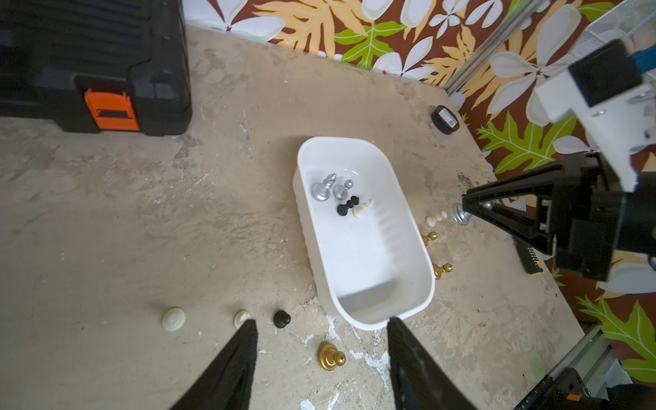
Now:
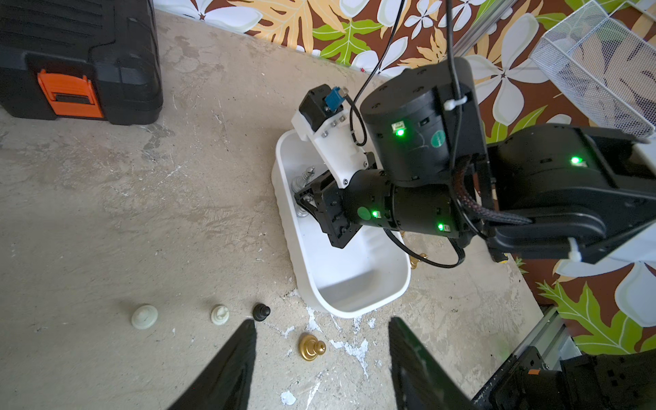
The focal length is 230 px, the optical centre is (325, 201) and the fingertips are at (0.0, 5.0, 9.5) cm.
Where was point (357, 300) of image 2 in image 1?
[378, 310]
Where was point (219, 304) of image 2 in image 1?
[242, 309]
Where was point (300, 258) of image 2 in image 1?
[319, 263]
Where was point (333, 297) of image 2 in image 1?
[352, 306]
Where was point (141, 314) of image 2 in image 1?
[171, 317]
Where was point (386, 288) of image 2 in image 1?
[408, 299]
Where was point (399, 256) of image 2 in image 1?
[422, 265]
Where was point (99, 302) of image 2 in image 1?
[134, 304]
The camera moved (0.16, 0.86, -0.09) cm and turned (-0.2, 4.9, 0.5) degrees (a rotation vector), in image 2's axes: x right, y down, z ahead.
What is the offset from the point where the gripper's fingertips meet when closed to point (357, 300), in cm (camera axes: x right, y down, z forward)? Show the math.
Match in image 1: (378, 310)
Lens distortion: small
With the camera's turn undone = (378, 310) rotated by (0.2, -4.9, -0.5) degrees = (358, 307)
Parallax in y = 307 - 300 = 7 px, too small to triangulate
Depth by eye ≈ 31.5 cm
Right of the camera ≈ 4.5 cm
Down from the camera ≈ 12.7 cm
From the fingertips = (right, down, depth) - fingertips = (4.5, 12.7, 31.5) - (0.0, 5.0, 9.5) = (4.5, 7.7, 22.0) cm
Between the fingers? no
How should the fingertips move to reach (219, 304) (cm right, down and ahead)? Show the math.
Match in image 1: (242, 309)
Lens distortion: small
With the camera's turn undone = (242, 309) rotated by (0.2, -4.9, -0.5) degrees = (220, 313)
Parallax in y = 313 - 304 = 9 px, too small to triangulate
Depth by eye ≈ 25.5 cm
Right of the camera ≈ -11.8 cm
Down from the camera ≈ 10.7 cm
From the fingertips = (right, down, depth) - fingertips = (-11.8, 10.7, 25.5) - (0.0, 5.0, 9.5) = (-11.8, 5.7, 16.0) cm
Between the fingers? no
